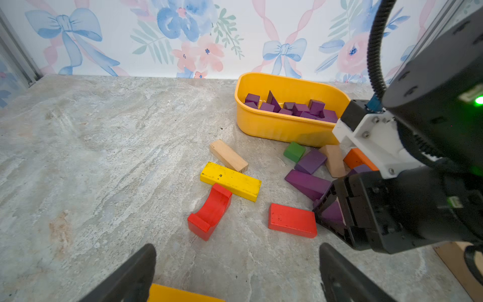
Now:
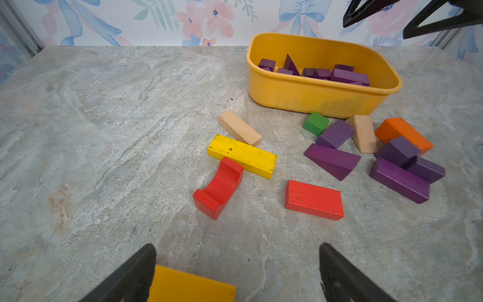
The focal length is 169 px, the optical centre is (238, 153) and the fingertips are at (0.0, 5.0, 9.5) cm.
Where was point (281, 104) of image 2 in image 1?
[264, 134]
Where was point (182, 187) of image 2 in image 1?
[176, 211]
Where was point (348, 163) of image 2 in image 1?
[321, 188]
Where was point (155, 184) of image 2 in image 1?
[152, 208]
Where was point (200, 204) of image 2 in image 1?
[193, 227]
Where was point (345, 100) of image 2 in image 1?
[317, 133]
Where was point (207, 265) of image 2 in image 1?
[199, 283]
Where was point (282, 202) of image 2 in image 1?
[266, 223]
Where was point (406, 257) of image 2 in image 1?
[368, 268]
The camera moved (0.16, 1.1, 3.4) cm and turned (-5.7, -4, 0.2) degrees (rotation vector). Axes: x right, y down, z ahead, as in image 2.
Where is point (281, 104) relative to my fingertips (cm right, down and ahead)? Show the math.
Same point in image 1: (264, 134)
Lens distortion: small, but non-square pixels can throw off triangulation
Estimated depth ≈ 28.9 cm
Right of the camera ≈ 7.4 cm
Down from the camera ≈ -7.8 cm
From the fingertips = (right, down, depth) - fingertips = (7.4, -7.8, 28.9) - (0.0, 5.0, 9.5) = (7.4, -12.8, 19.4) cm
Is that point where the fingertips would close? no
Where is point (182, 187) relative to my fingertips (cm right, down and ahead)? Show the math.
Same point in image 1: (176, 211)
Lens distortion: small
Without the rotation = (176, 211) rotated by (5.7, 4, -0.2) degrees = (191, 192)
Parallax in x = 191 - 182 = 9 px, too small to triangulate
Estimated depth ≈ 20.6 cm
Right of the camera ≈ -6.8 cm
Down from the camera ≈ 3.9 cm
From the fingertips = (right, down, depth) - fingertips = (-6.8, 3.9, 20.6) - (0.0, 5.0, 9.5) = (-6.8, -1.1, 11.1) cm
Is that point where the fingertips would close? no
